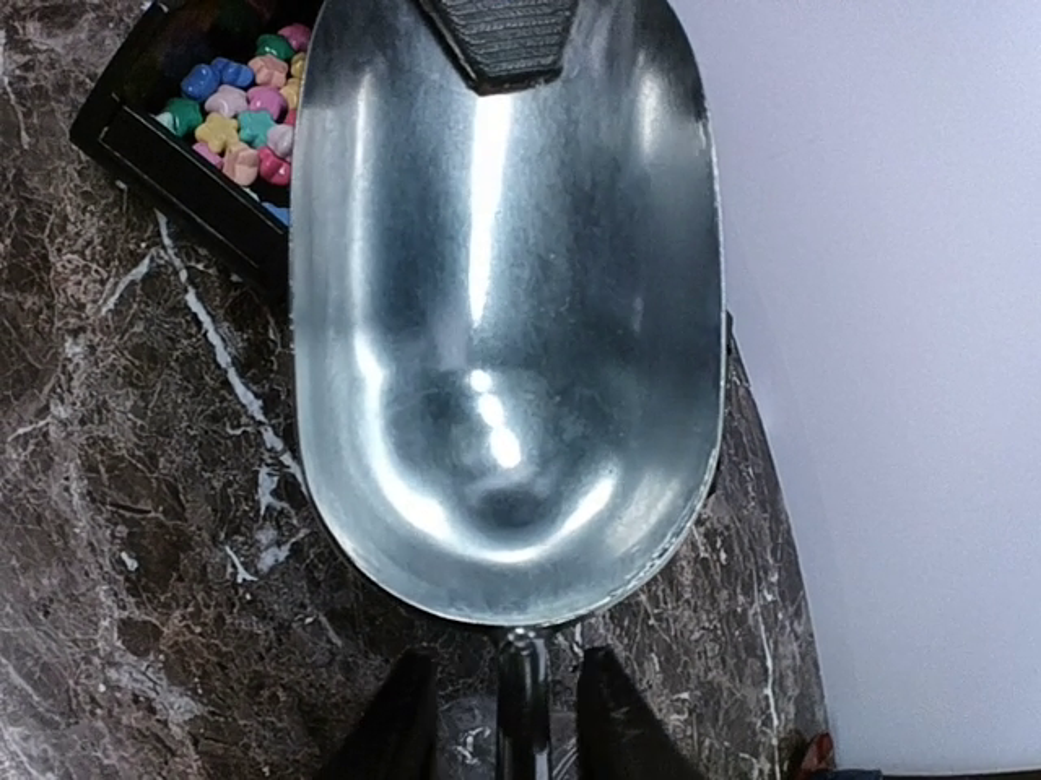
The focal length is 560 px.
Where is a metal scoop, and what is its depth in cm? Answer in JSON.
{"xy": [508, 283], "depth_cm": 9.3}
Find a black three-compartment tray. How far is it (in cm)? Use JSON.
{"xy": [179, 33], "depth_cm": 16.9}
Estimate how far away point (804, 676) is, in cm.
52.0
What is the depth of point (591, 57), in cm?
8.0
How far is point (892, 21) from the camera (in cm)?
37.8
